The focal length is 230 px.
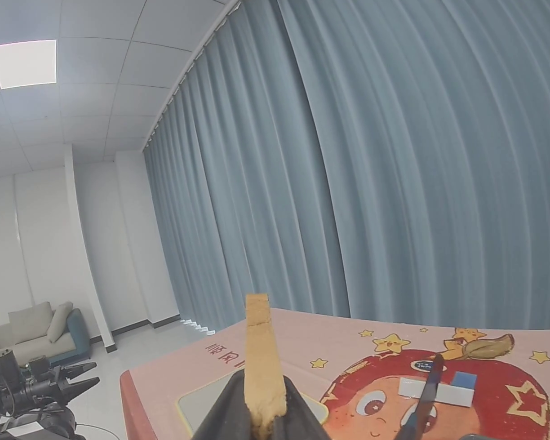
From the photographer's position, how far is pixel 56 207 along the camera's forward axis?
269.9 cm

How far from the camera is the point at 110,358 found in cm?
209.4

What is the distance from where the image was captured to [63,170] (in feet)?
9.354

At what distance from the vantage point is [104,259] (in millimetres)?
3049

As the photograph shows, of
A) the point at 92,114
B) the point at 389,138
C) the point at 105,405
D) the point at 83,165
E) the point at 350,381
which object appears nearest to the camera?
the point at 350,381

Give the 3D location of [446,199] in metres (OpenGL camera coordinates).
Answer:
(0.663, 0.098, -0.794)

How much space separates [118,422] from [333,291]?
1.746 metres

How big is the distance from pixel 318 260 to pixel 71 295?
11.654ft

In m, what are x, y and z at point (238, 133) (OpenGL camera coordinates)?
(-0.254, 0.625, -1.644)

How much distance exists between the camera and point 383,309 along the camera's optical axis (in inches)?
39.83

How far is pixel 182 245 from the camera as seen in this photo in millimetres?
2792

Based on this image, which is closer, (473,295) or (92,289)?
(473,295)

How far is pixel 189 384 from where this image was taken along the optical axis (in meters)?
0.412

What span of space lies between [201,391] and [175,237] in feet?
9.151

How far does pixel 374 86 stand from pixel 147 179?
3589 millimetres

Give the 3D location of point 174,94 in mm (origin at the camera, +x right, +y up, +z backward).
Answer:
(-1130, 1480, -2437)

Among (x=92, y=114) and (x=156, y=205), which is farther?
(x=156, y=205)

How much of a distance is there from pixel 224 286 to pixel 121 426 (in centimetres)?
145.6

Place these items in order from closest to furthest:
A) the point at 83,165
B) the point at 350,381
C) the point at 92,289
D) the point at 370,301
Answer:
the point at 350,381
the point at 370,301
the point at 92,289
the point at 83,165

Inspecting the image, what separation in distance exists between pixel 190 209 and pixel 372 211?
193.9 centimetres

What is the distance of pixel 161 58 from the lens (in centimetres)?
187.0

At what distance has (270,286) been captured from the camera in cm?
162.4

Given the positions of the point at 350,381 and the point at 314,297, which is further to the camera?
the point at 314,297
